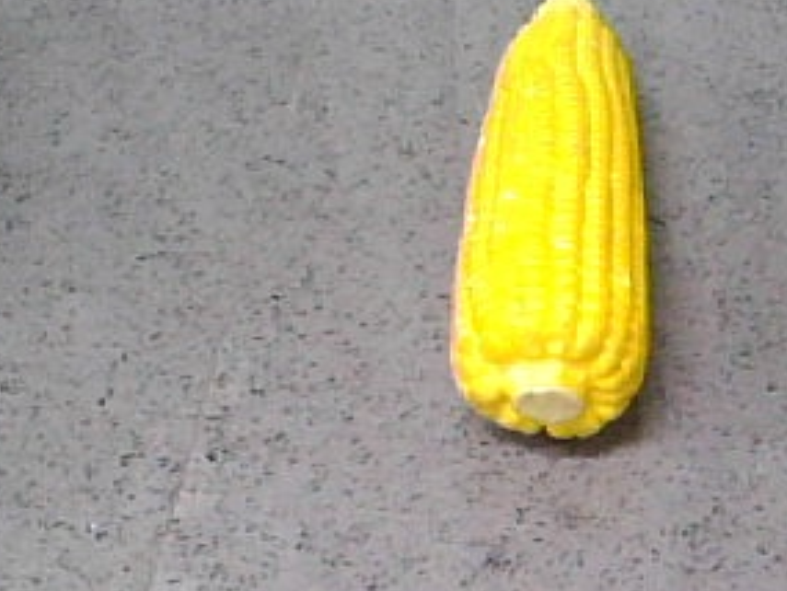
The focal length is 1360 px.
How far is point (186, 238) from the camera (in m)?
0.418
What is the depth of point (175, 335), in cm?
39.0
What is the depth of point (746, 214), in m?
0.423
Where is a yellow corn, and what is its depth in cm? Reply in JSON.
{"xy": [553, 255], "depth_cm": 34.5}
